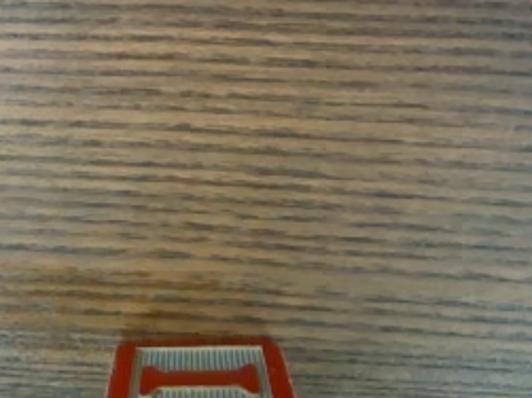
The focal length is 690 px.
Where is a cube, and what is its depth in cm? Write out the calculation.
Pixel: (198, 390)
Edges: (107, 393), (292, 387)
Apparent span = √((292 - 107)² + (393 - 387)²) = 185 px
Physical span ≈ 2.9 cm
Depth = focal length × physical span / apparent span = 690 × 2.9 / 185 = 10.8 cm
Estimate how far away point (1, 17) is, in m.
0.107
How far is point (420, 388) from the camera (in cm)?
13.0
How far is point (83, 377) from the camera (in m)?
0.130
